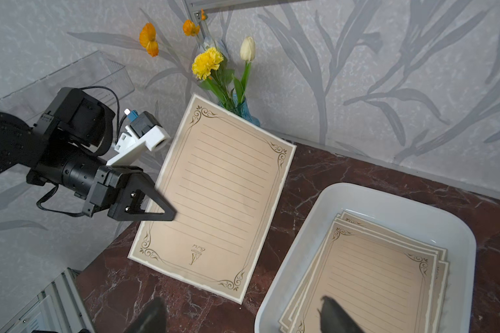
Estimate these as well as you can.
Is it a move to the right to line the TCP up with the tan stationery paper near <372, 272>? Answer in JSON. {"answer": true}
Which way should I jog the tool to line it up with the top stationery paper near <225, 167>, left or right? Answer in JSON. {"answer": "left"}
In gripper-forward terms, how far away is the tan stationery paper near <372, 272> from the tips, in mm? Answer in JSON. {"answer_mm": 243}
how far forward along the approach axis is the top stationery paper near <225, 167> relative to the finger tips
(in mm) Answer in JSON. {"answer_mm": 248}
